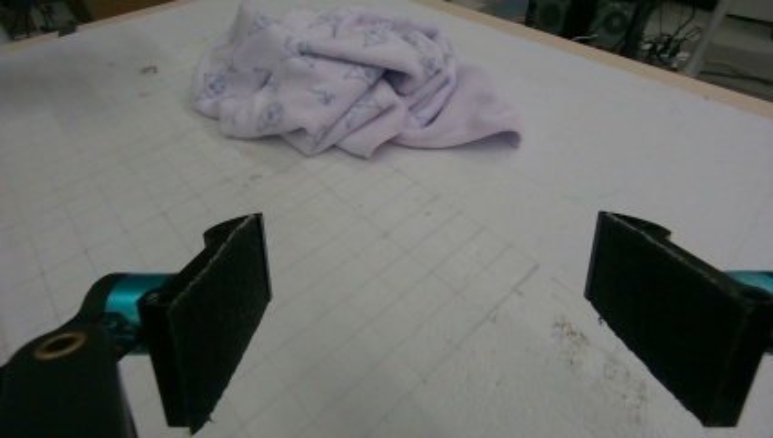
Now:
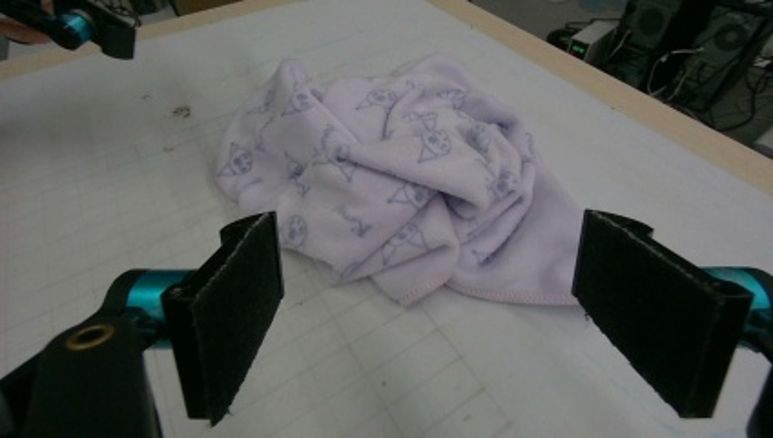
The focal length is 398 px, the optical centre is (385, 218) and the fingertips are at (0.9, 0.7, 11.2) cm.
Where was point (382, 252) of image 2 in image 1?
[345, 118]
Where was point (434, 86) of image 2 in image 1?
[369, 15]
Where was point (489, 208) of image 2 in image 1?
[424, 83]
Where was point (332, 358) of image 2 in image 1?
[316, 197]
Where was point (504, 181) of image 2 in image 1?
[431, 63]
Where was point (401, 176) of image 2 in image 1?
[352, 58]
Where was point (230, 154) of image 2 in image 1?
[204, 81]
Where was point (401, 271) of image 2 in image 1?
[362, 132]
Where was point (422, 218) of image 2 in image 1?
[372, 93]
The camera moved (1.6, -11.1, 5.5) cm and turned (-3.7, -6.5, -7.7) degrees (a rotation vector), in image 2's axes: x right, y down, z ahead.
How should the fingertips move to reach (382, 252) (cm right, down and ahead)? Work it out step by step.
In image 1: (345, 118)
Lens distortion: small
Corrected for the turn = (345, 118) rotated by (3.7, 6.5, 7.7) degrees = (406, 89)
Shift in y = 89 - 252 = -163 px
Pixels from centre = 89 - 218 = -129 px
Depth = (focal length × move down - pixels from centre × move ahead) / shift = (398 × (-11.1) - (-129) × 5.5) / (-163) = (-4417.8 - (-709.5)) / (-163) = -3708.3 / (-163) = 22.8 cm
Right of the camera = (x - centre x) × depth / focal length = (382 - 385) × 22.8 / 398 = -0.2 cm
Down from the camera = (y - centre y) × depth / focal length = (252 - 218) × 22.8 / 398 = 1.9 cm
Offset = (right, down, depth) - fingertips = (-0.2, 1.9, 22.8) - (0.9, 0.7, 11.2) = (-1.1, 1.2, 11.6) cm
Would closing now pinch that exact spot? no
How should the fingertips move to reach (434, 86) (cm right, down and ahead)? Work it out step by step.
In image 1: (369, 15)
Lens distortion: small
Corrected for the turn = (369, 15) rotated by (3.7, 6.5, 7.7) degrees = (445, -17)
Shift in y = -17 - 86 = -103 px
Pixels from centre = -17 - 218 = -235 px
Depth = (focal length × move down - pixels from centre × move ahead) / shift = (398 × (-11.1) - (-235) × 5.5) / (-103) = (-4417.8 - (-1292.5)) / (-103) = -3125.3 / (-103) = 30.3 cm
Right of the camera = (x - centre x) × depth / focal length = (434 - 385) × 30.3 / 398 = 3.7 cm
Down from the camera = (y - centre y) × depth / focal length = (86 - 218) × 30.3 / 398 = -10.0 cm
Offset = (right, down, depth) - fingertips = (3.7, -10.0, 30.3) - (0.9, 0.7, 11.2) = (2.8, -10.7, 19.1) cm
Would closing now pinch that exact spot? no
